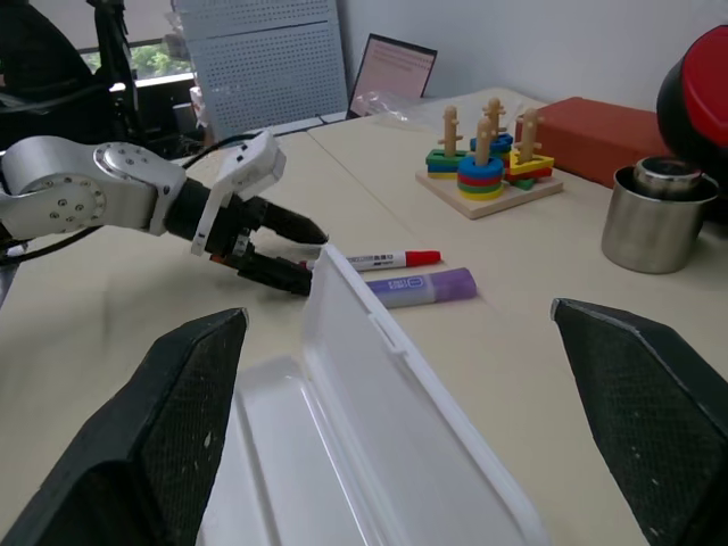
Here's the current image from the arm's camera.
How far is the surface at 56,221 away from the surface at 375,226?
Answer: around 0.290 m
quick q: the surface at 239,503 under 0.2 m from the cam? True or false?
Answer: false
In this picture, how far from the camera is the surface at 495,331?
Answer: around 0.343 m
